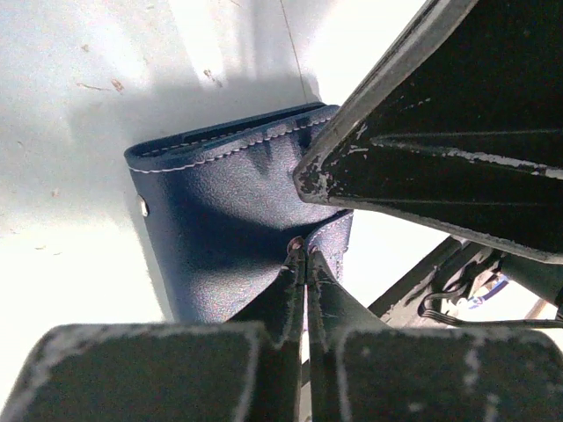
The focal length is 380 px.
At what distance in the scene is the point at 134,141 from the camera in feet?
0.366

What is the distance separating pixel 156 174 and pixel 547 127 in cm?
9.6

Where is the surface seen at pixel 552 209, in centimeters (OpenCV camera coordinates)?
(6.6, 0.0, 8.6)

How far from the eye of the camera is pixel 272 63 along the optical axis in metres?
0.124

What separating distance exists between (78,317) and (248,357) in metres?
0.116

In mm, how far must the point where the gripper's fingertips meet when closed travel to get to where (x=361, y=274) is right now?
85

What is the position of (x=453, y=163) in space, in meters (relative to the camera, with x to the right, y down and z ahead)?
(0.044, -0.012, 0.093)

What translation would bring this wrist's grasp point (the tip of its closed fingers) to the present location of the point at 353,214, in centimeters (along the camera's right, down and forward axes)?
(2.3, -1.8, 2.3)

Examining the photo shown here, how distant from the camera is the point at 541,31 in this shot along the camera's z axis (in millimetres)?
69

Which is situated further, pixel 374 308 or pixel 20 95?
pixel 374 308

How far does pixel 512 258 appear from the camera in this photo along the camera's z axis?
31.4 centimetres

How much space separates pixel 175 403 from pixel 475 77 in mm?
83

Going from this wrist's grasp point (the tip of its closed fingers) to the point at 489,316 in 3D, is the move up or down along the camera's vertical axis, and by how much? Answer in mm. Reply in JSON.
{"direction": "down", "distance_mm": 99}

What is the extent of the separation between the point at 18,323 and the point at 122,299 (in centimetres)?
2.9

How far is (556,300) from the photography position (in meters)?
0.280

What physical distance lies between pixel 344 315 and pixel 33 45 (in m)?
0.092

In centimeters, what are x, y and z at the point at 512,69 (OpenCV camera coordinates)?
(4.8, -3.0, 7.5)

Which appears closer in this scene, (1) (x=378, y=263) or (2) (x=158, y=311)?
(2) (x=158, y=311)

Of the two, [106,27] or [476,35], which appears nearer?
[476,35]

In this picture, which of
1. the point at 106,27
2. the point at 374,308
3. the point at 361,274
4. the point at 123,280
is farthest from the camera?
the point at 374,308

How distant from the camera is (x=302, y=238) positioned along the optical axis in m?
0.152

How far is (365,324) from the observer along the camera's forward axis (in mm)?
79

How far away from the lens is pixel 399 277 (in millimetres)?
257

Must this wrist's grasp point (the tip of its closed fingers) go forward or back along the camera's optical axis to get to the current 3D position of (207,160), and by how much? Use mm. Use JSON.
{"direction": "back", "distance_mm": 41}

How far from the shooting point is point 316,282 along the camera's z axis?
10.6 cm

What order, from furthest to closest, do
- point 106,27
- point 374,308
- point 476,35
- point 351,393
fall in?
point 374,308 > point 106,27 > point 476,35 > point 351,393

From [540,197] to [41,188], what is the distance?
0.418 ft
